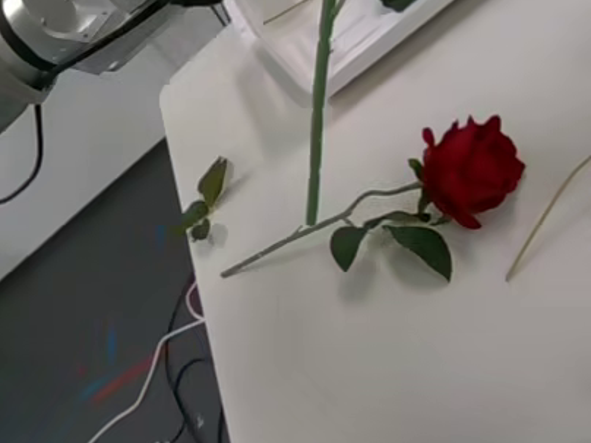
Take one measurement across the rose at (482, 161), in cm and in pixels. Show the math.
Actual size ~ 7.5 cm
Endpoints: (426, 192), (513, 145)
Size in the image = sqrt((513 - 426)**2 + (192 - 145)**2) = 99 px
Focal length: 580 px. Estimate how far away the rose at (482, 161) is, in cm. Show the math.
Depth = focal length * actual size / size in the image = 580 * 7.5 / 99 = 43.9 cm
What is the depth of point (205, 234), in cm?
68.7
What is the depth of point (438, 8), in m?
0.600
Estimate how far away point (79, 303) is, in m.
2.405
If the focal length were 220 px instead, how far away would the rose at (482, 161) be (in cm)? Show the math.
Depth = focal length * actual size / size in the image = 220 * 7.5 / 99 = 16.7 cm
